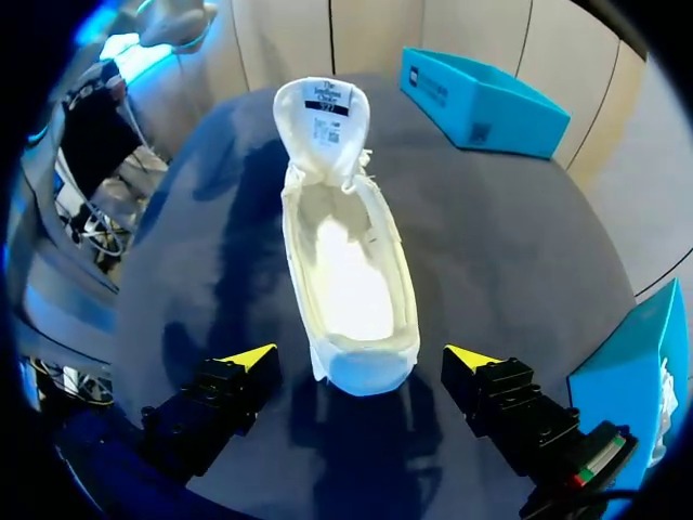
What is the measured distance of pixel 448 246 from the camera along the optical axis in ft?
0.827

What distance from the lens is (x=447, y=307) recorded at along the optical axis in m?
0.218

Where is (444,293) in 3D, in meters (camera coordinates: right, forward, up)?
(0.086, 0.226, -0.027)

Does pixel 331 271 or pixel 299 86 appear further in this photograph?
pixel 331 271

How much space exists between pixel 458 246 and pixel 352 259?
12.7 cm

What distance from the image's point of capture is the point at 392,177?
12.13 inches

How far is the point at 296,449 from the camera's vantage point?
154mm

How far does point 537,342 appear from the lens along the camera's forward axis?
0.631 ft

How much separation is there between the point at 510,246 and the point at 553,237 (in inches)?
4.23

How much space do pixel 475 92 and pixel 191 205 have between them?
0.504 m

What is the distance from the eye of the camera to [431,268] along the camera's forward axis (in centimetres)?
23.9

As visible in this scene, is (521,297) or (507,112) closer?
(521,297)

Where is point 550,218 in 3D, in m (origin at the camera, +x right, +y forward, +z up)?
(0.318, 0.280, 0.081)

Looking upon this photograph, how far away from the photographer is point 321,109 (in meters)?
0.140

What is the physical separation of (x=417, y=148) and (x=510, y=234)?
0.209 metres

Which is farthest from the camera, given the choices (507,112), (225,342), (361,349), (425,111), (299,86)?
(425,111)

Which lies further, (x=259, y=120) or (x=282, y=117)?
(x=259, y=120)

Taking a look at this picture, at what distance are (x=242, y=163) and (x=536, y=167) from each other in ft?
1.947

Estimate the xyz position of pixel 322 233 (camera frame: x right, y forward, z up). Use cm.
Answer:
(-4.1, 23.4, 3.5)

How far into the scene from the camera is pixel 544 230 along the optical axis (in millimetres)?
267

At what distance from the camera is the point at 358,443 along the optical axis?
158 mm

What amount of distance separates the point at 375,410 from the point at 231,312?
0.582 feet

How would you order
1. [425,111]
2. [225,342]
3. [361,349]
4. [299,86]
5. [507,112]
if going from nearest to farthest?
[361,349], [299,86], [225,342], [507,112], [425,111]
